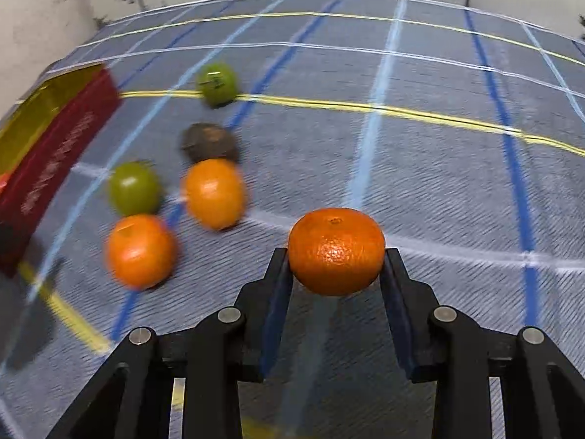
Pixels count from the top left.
If the two objects were actually the same size, which would look bigger in the image, the orange fruit at x=335, y=247 or the green fruit at x=135, y=185?

the orange fruit

Does the left side of the frame lie nearer to the green fruit at x=135, y=185 than the right side does?

yes

As the camera sees it, on which side, right or left, is the orange fruit at x=335, y=247 free to be touched without a sideways swipe also catching the dark brown fruit at x=203, y=140?

right

If the green fruit at x=135, y=185 gets towed away from the middle of the image, which side goes first, right or left?

left

To pass between the orange fruit at x=335, y=247 and the dark brown fruit at x=203, y=140 without going around either, which side of the orange fruit at x=335, y=247 should the fingers skim past, left or right?

left

